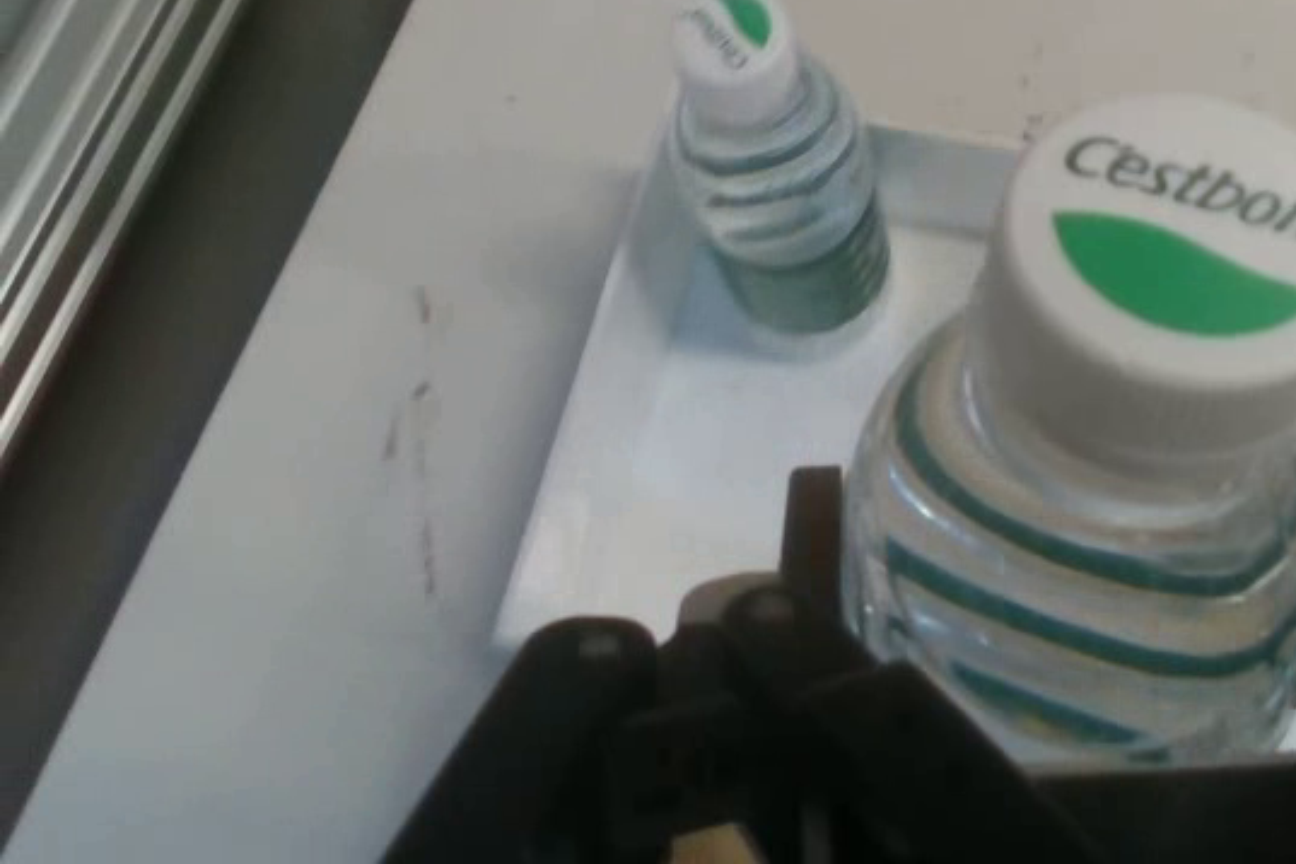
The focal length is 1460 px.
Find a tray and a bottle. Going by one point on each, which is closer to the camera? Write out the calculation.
Tray: at (689, 418), depth ≈ 54.0 cm
Bottle: at (768, 146), depth ≈ 40.7 cm
Comparison: 40.7 < 54.0
Closer to the camera: bottle
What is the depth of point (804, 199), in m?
0.429
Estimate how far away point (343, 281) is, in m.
0.584
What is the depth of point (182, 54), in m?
0.704
